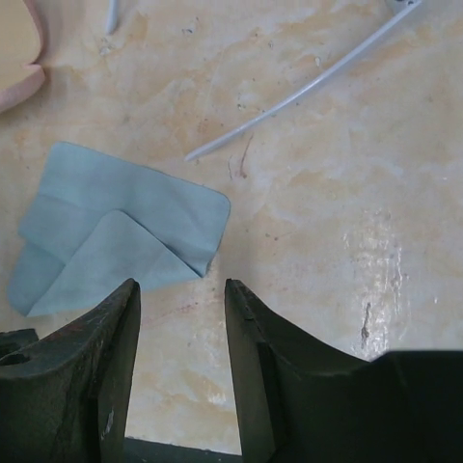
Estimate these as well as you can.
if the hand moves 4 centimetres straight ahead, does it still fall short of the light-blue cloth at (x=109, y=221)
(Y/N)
Y
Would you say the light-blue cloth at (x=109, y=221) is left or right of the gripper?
left
